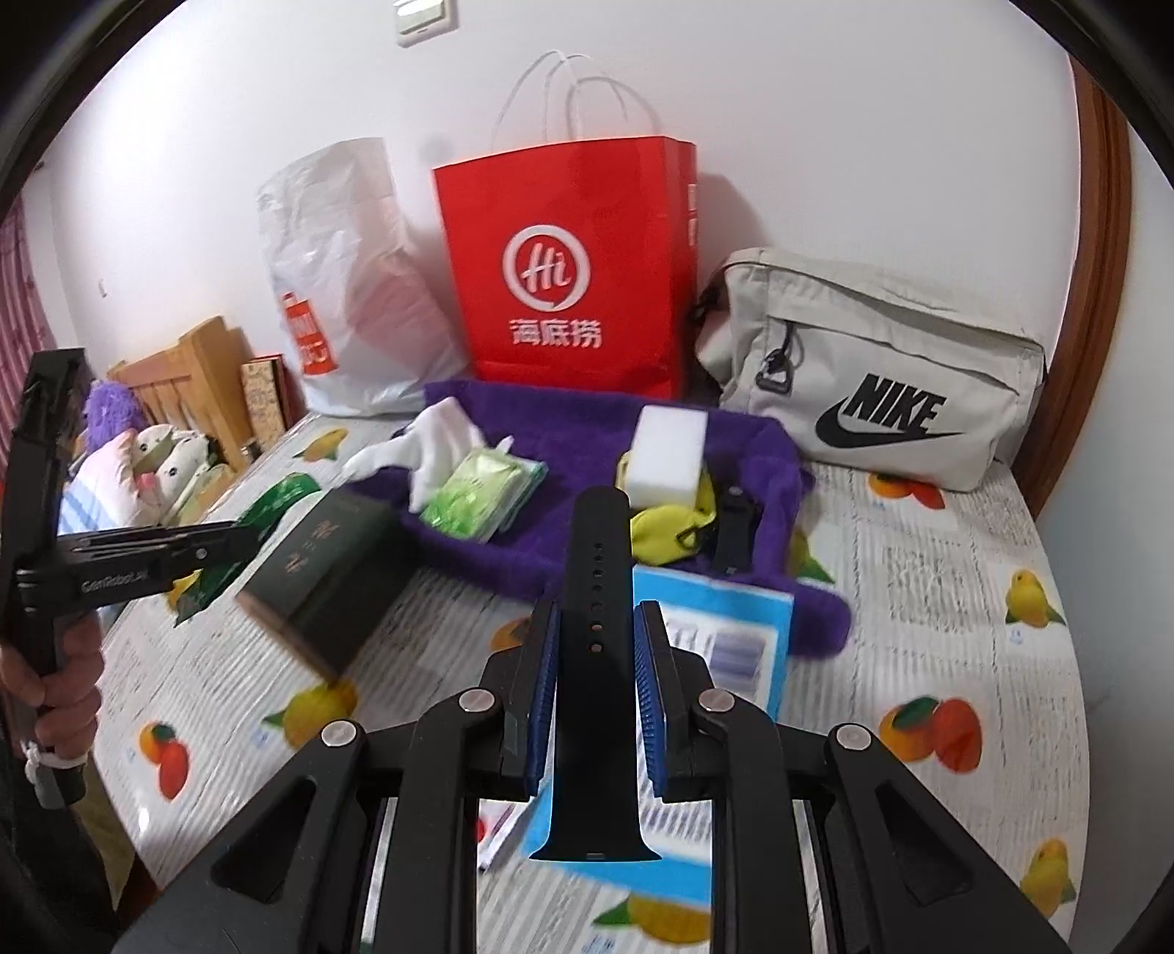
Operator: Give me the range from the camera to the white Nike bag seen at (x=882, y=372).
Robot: 31.0 centimetres
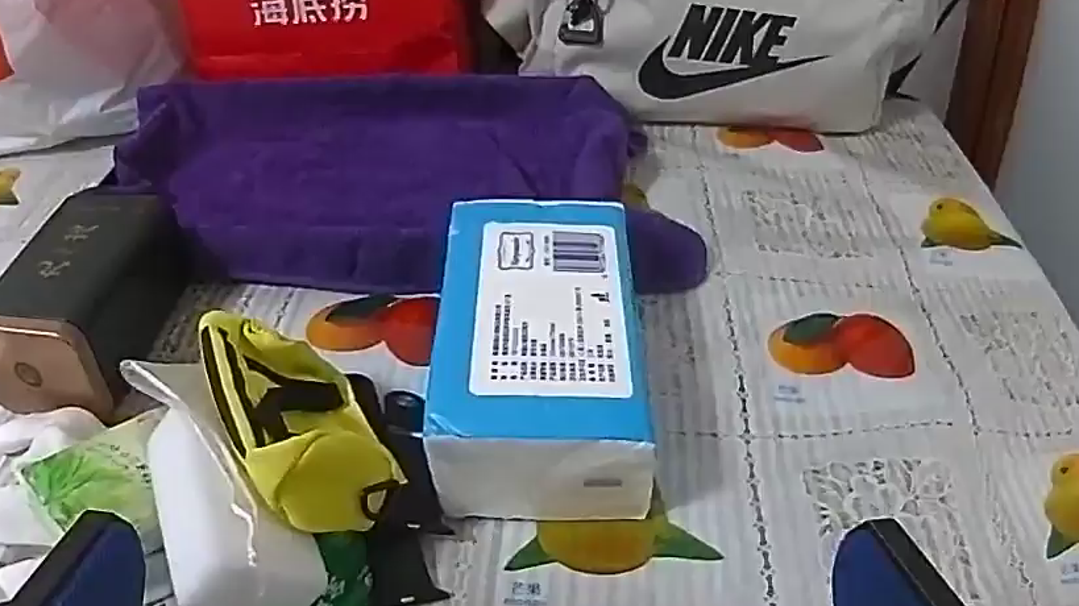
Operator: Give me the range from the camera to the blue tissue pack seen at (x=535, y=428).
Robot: 30.0 centimetres
